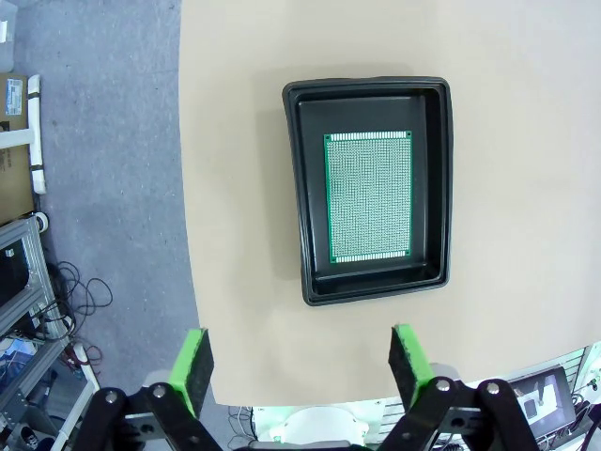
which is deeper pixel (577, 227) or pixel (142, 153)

pixel (142, 153)

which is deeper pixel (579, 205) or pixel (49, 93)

pixel (49, 93)

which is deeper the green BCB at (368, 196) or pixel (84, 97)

pixel (84, 97)

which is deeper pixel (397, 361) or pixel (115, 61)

pixel (115, 61)

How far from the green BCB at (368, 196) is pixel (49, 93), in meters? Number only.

1.375

